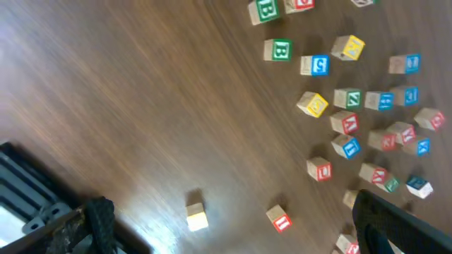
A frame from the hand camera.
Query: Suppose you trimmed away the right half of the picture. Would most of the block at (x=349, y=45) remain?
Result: No
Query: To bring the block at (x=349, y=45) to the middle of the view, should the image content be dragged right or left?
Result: Left
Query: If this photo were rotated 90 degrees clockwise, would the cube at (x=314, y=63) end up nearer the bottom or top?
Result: Bottom
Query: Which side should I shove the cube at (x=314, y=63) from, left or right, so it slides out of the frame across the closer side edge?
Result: Left
